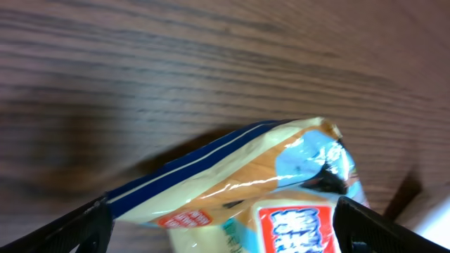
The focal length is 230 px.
alignment move for the snack packet near column 267, row 169 in cm? right: 2.3, up: 0.3
Tool tip moves 6 cm along its heading. Still short of the snack packet near column 267, row 169 afterwards? no
